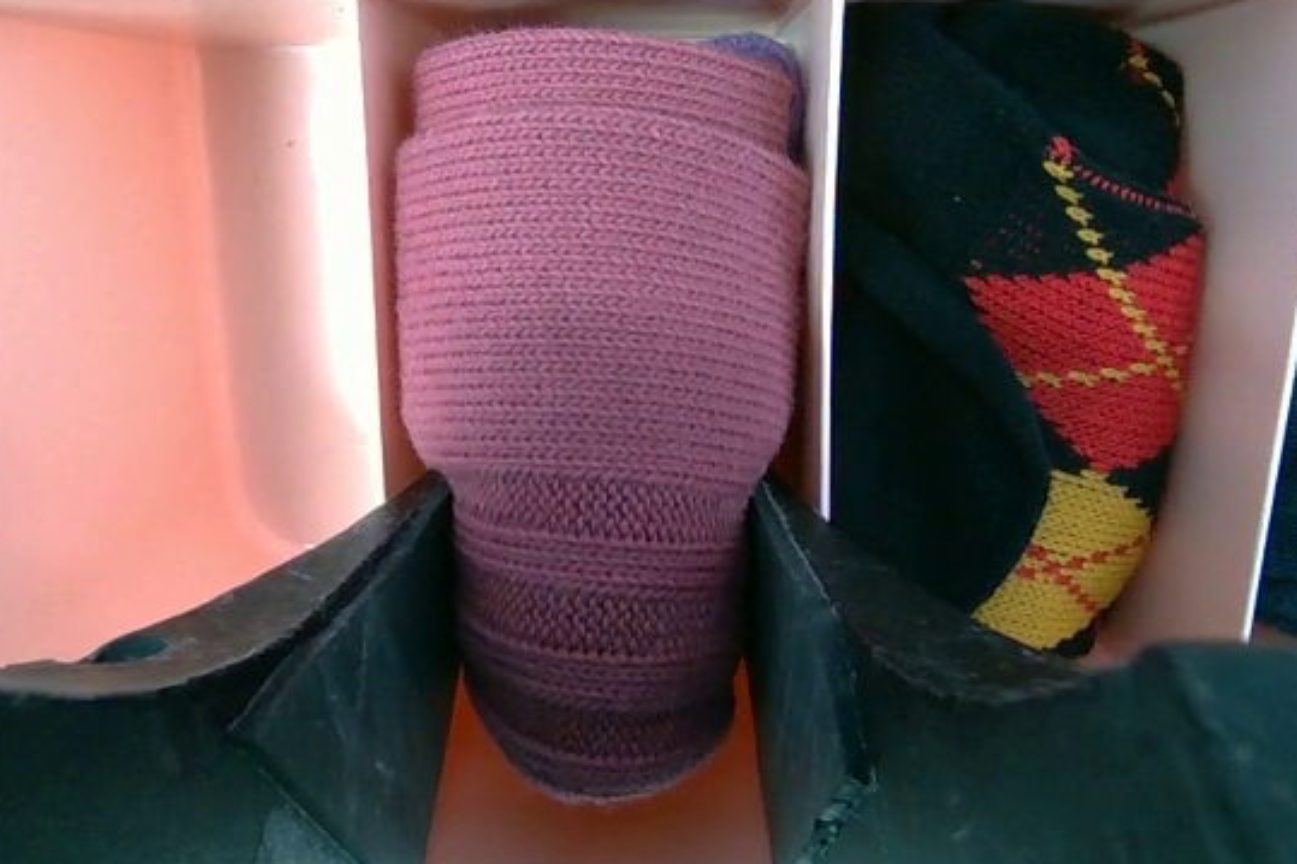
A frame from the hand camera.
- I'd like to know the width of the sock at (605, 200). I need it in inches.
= 2.0
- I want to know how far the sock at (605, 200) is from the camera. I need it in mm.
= 113
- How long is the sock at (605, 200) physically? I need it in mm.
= 96
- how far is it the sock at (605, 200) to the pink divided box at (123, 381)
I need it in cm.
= 11.4
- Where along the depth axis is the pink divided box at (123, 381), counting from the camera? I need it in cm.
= 17.6
